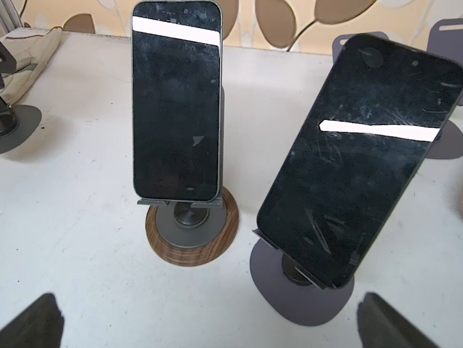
Query: Numbering the items starting from the image's left edge, which gets number 1, the tilted phone at (x=360, y=161) or the upright phone at (x=175, y=111)? Format: JSON
Result: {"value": "the upright phone"}
Query: To get the upright phone at (x=175, y=111) sliding away from the tilted phone at (x=360, y=161), which side of it do I hit, right or left, camera view? Format: JSON
Result: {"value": "right"}
